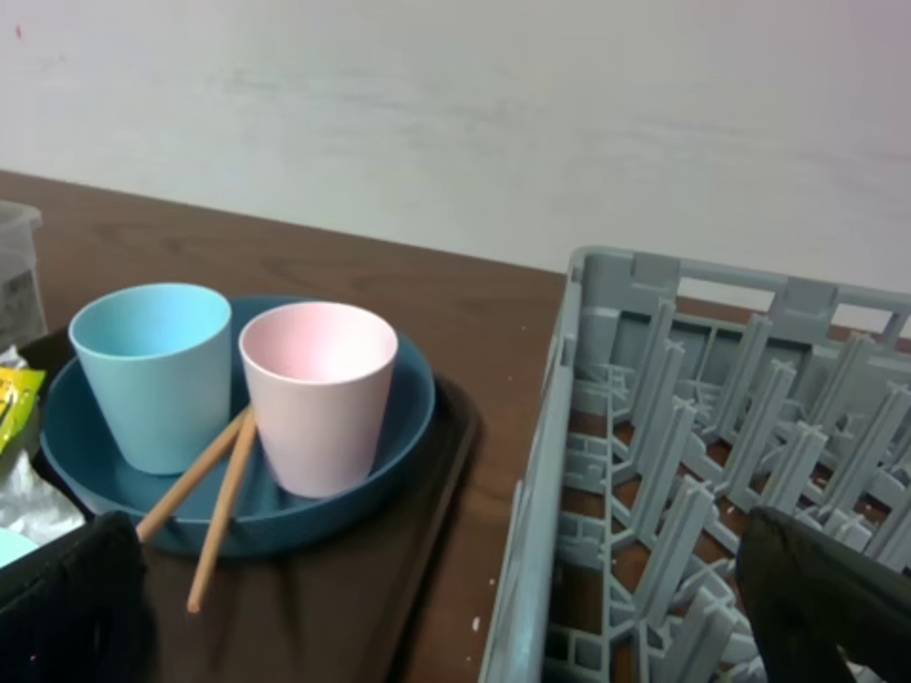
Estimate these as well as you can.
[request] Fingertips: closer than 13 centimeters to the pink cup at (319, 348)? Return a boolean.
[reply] false
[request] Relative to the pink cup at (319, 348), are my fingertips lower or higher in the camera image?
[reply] In the camera image, the fingertips appear lower than the pink cup at (319, 348).
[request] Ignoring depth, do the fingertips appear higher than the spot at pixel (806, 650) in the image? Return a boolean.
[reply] True.
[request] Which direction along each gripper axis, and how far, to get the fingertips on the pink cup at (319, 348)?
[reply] Using the gripper's own axes, the move from the fingertips to the pink cup at (319, 348) is 5.8 centimeters to the left, 6.9 centimeters down and 22.4 centimeters forward.
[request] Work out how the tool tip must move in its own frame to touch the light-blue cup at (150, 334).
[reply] Go 15.0 centimeters to the left, 6.5 centimeters down and 23.0 centimeters forward.
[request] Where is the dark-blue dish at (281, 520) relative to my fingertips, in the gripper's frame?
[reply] In the end effector's frame, the offset from the fingertips to the dark-blue dish at (281, 520) is 6.3 centimeters to the left, 11.1 centimeters down and 13.7 centimeters forward.
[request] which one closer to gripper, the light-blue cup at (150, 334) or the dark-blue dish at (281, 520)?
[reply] The dark-blue dish — that one's closer.
